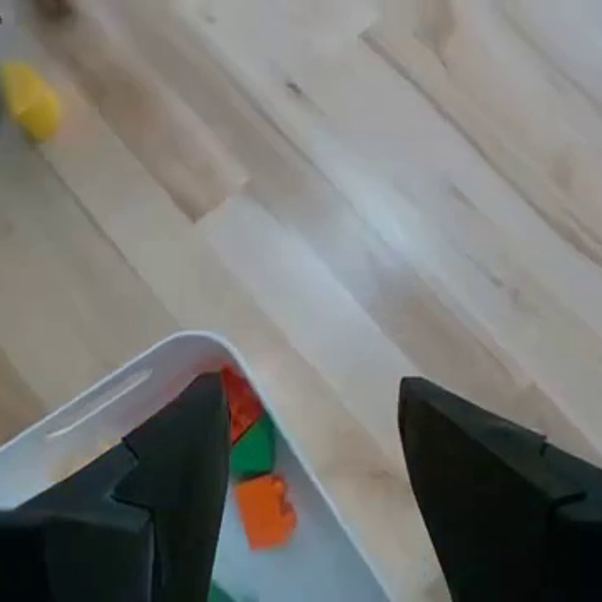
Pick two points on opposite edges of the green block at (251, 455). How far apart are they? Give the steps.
Physical size ≈ 2.5 cm
Endpoints: (251, 427), (251, 475)
Size in the image = 475 - 427 = 48 px
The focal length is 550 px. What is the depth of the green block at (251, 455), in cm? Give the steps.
Depth = focal length * physical size / size in the image = 550 * 2.5 / 48 = 28.6 cm
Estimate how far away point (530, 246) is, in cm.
30.9
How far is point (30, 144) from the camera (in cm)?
35.0
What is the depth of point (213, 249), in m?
0.327
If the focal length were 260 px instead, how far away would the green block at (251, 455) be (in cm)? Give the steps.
Depth = focal length * physical size / size in the image = 260 * 2.5 / 48 = 13.5 cm
